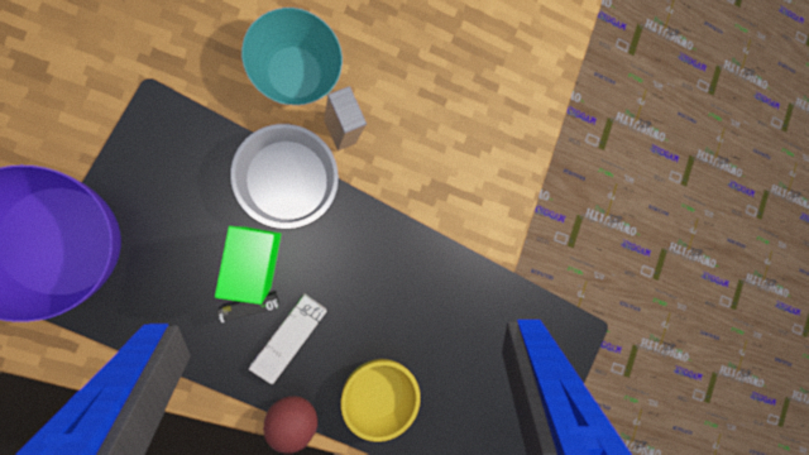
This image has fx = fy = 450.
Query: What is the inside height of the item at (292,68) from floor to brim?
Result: approximately 0.05 meters
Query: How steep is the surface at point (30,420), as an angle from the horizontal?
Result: approximately 90°
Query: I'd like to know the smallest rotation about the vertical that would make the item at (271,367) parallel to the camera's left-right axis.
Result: approximately 53°
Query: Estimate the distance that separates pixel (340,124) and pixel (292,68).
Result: approximately 0.13 meters
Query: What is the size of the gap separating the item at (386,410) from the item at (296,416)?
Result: approximately 0.03 meters
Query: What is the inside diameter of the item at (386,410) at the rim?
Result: approximately 0.08 meters
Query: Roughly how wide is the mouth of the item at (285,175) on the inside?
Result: approximately 0.10 meters
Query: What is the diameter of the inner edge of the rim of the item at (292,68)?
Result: approximately 0.10 meters
